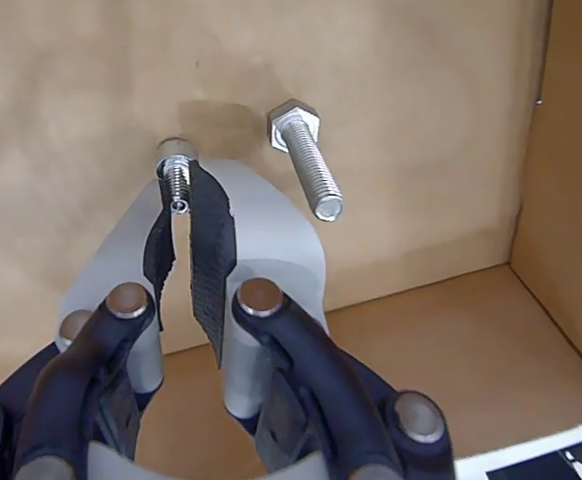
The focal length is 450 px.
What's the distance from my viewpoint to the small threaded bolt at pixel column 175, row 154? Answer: 12.1 cm
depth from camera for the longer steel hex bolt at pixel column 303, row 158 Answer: 10.9 cm
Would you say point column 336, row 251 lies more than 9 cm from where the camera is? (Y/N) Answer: Y
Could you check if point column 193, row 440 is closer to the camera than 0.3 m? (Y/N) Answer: Y
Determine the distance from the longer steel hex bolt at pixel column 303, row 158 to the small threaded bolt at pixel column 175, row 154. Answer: 3.8 cm
